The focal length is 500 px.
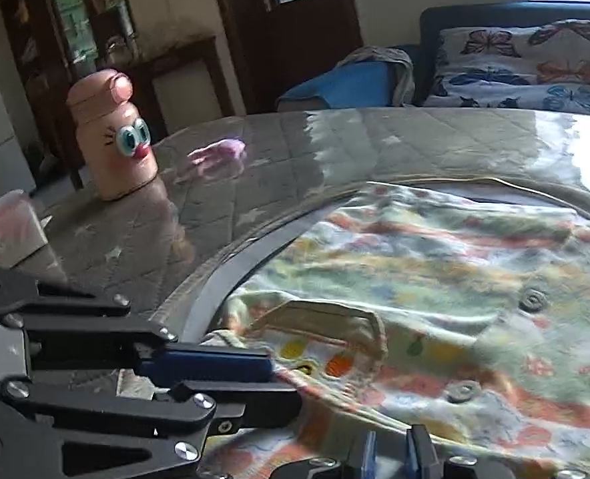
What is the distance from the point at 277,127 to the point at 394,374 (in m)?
0.493

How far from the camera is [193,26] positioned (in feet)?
9.016

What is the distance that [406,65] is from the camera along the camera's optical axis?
1663mm

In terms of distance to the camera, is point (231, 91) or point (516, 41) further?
point (231, 91)

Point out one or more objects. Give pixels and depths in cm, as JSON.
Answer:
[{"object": "pink cartoon bottle", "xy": [118, 139], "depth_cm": 55.4}, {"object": "pink scrap", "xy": [217, 155], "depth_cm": 57.3}]

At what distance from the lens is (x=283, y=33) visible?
8.804ft

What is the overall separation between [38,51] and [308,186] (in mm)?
4919

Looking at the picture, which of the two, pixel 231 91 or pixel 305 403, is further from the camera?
pixel 231 91

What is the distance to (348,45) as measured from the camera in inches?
93.29

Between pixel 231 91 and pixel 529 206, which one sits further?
pixel 231 91

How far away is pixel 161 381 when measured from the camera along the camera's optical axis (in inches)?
7.36

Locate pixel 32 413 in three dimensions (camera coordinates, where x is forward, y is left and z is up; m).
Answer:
(0.127, 0.081, -0.047)

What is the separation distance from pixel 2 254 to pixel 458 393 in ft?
1.671

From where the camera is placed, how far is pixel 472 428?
0.165m

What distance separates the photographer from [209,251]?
0.372 metres

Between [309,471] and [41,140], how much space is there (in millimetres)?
5335

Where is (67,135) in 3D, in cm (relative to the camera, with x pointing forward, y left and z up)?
(414.0, 209.1, 99.6)

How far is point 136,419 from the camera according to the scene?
0.452 feet
